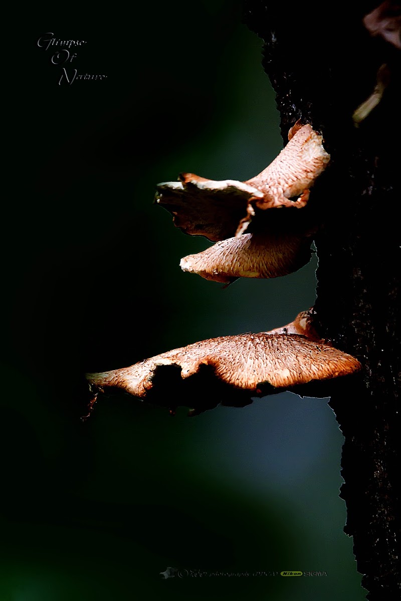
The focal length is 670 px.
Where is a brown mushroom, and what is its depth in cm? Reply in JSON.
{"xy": [231, 366], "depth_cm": 18.6}
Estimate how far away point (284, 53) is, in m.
0.209
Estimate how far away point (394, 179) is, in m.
0.183
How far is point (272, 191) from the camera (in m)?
0.178
